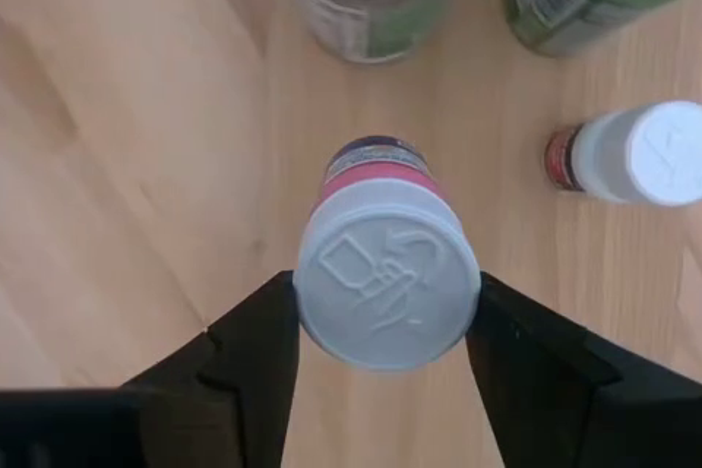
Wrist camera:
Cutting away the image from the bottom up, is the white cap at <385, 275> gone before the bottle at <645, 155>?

Yes.

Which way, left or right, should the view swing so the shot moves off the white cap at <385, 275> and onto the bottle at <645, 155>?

Right.

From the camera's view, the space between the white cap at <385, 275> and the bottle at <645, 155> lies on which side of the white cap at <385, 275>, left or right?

Right.

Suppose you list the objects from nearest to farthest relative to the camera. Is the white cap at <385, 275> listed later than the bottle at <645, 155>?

No.

